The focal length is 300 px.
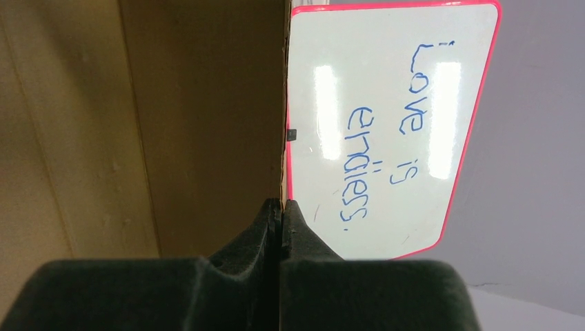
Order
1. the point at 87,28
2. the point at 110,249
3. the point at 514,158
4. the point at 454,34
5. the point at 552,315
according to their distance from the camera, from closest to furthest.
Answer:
1. the point at 87,28
2. the point at 110,249
3. the point at 454,34
4. the point at 514,158
5. the point at 552,315

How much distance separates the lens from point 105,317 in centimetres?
2.9

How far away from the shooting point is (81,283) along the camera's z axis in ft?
0.10

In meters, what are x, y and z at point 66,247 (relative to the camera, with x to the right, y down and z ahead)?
(-0.121, 0.042, 0.157)

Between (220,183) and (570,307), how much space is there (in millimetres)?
833

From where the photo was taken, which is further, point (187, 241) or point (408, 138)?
point (408, 138)

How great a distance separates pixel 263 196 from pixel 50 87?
115 millimetres

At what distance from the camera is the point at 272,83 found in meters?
0.15

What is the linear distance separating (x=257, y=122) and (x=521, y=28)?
0.48 meters

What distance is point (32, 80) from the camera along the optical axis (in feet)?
0.43

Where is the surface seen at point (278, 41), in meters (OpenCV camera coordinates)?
(-0.008, -0.060, 0.141)

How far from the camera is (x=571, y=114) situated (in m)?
0.46

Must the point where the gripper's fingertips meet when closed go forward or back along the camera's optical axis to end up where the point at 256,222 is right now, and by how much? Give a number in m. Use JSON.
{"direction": "back", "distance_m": 0.041}

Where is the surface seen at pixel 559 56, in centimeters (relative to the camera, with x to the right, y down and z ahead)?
(39.1, -16.3, 43.6)

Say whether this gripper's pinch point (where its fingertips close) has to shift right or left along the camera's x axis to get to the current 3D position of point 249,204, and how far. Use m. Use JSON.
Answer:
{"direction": "left", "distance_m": 0.022}

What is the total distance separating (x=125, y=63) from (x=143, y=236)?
107 mm

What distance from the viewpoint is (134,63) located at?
0.17m

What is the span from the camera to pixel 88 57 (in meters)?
0.15

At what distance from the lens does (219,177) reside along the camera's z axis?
0.18 metres

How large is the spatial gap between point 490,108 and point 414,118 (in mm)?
197

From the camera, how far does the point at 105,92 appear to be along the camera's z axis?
0.16 m

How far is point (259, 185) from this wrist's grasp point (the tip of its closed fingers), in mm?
31

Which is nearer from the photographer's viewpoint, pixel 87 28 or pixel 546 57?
pixel 87 28

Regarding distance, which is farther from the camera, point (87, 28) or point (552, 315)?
point (552, 315)

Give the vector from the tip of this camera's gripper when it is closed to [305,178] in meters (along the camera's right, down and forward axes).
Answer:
(0.020, -0.003, 0.247)

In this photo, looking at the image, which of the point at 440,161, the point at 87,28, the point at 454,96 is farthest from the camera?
the point at 440,161

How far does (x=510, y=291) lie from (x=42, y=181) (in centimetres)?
85.5
